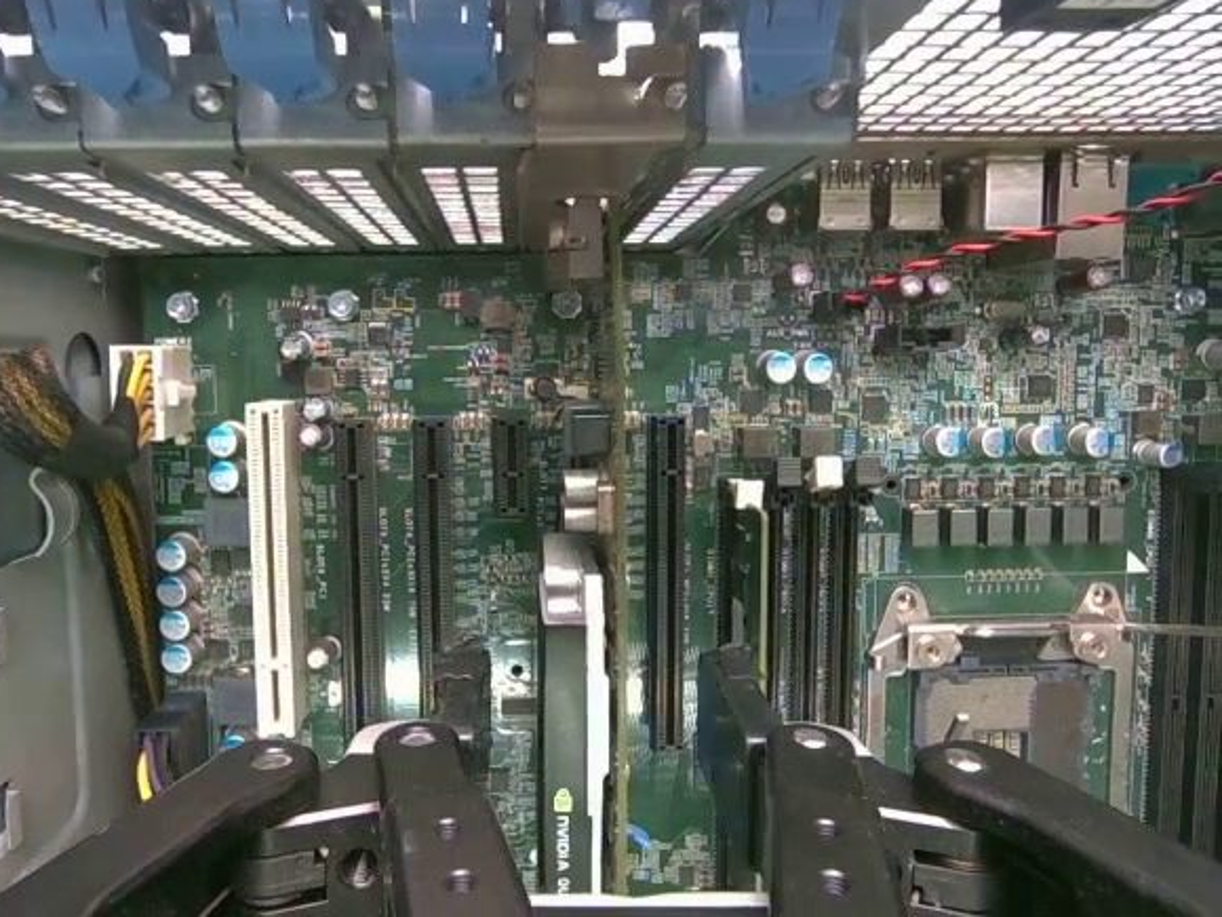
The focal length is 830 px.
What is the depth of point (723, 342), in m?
0.220
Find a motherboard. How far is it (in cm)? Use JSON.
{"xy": [888, 475], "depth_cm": 22.4}
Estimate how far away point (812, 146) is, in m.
0.113
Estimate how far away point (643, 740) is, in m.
0.226
